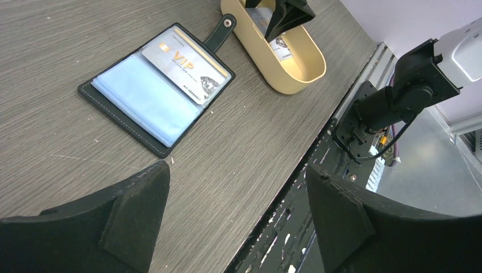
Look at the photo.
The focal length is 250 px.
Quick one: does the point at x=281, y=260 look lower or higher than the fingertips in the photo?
lower
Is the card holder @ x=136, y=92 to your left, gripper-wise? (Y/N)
Y
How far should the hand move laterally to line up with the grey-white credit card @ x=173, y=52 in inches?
left by 3.0 inches
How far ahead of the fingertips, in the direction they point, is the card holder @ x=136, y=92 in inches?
4.4 inches
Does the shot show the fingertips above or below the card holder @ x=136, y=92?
below
